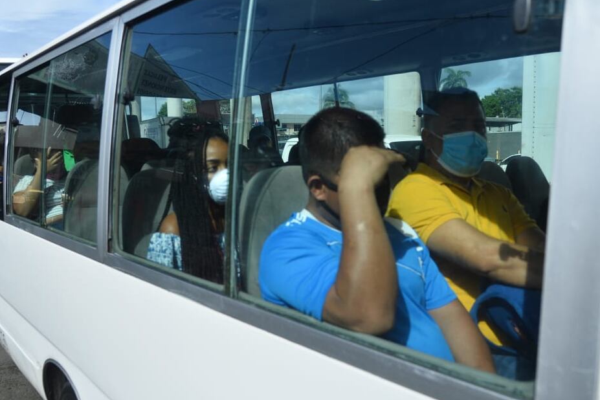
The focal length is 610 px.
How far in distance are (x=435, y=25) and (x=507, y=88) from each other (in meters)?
0.53

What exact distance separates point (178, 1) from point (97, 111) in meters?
0.70

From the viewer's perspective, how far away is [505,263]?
6.05ft

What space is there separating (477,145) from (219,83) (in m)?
0.98

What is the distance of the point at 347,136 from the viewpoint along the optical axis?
5.61ft

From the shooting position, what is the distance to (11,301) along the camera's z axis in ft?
12.0

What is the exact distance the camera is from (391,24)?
3108mm

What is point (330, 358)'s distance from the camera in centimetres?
133

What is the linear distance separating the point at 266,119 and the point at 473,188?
855mm

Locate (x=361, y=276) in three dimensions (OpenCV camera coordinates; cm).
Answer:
(14, 18, 142)

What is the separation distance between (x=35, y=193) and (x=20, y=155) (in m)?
0.50

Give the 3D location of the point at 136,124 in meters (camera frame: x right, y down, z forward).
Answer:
(-0.65, -0.30, 2.44)

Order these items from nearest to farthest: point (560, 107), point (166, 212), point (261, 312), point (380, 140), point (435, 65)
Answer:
point (560, 107), point (261, 312), point (380, 140), point (166, 212), point (435, 65)

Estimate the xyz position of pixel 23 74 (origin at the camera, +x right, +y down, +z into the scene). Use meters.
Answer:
(-1.62, -0.74, 3.58)

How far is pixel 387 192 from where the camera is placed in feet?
5.58

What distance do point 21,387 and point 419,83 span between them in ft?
12.2

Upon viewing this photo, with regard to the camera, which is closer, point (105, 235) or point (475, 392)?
point (475, 392)

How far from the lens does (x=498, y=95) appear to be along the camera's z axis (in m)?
3.26

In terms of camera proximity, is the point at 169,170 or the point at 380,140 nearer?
the point at 380,140

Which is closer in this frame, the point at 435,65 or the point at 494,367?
the point at 494,367

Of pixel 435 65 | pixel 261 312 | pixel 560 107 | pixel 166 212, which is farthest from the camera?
pixel 435 65

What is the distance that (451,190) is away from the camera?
2.28m

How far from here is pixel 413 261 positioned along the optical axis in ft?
5.80
